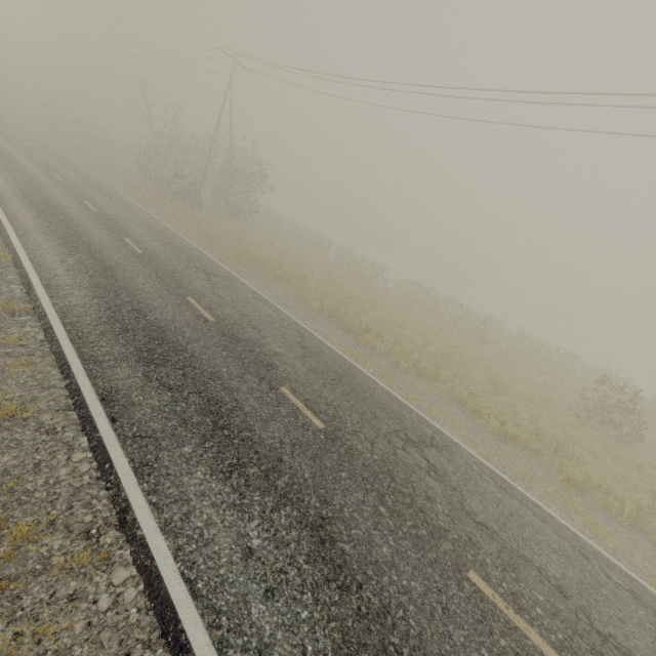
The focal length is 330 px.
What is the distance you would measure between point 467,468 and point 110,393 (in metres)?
7.84

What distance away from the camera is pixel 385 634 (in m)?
4.02

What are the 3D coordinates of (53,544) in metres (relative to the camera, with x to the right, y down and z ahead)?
(-3.24, 2.57, 3.88)

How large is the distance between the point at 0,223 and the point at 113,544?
42.1ft

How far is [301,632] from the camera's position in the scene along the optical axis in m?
3.77

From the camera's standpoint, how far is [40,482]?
4.45 m

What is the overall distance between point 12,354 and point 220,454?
4614 millimetres

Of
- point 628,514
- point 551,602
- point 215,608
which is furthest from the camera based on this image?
point 628,514

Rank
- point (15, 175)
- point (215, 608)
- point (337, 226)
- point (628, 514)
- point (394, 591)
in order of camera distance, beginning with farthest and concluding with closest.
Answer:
1. point (337, 226)
2. point (15, 175)
3. point (628, 514)
4. point (394, 591)
5. point (215, 608)

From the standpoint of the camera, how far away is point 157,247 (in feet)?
47.2

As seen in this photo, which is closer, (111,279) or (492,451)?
(492,451)

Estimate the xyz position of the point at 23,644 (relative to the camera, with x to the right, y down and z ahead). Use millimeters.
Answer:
(-2894, 3001, 3113)

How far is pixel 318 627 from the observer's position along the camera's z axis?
386cm

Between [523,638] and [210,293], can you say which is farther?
[210,293]

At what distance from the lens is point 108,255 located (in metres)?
11.6

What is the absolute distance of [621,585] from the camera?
616 cm

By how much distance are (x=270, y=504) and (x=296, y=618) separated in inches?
58.3

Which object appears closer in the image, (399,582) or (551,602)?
(399,582)

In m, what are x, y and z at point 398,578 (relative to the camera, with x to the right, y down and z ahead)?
(1.00, 3.58, 4.69)

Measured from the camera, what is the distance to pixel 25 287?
8.41 meters

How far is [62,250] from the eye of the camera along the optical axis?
10789 mm
